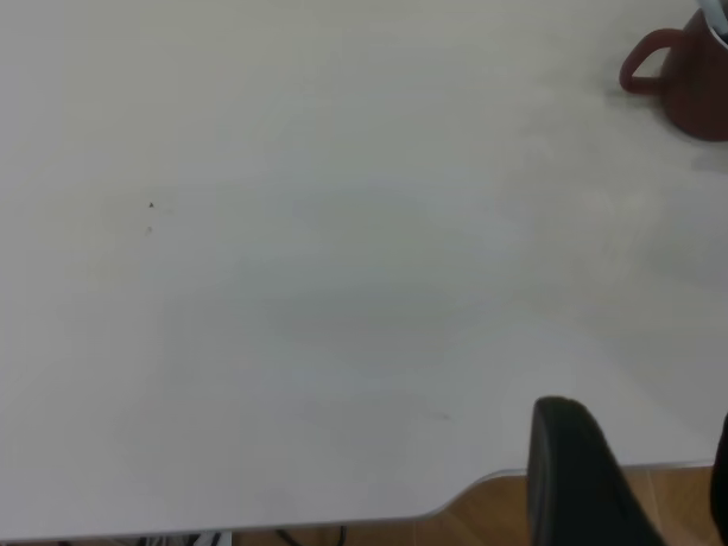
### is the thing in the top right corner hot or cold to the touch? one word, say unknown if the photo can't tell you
unknown

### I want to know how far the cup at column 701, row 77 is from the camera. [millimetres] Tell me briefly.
Depth: 517 mm.

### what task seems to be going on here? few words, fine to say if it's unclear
unclear, maybe tabletop manipulation

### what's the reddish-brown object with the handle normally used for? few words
holding drinks

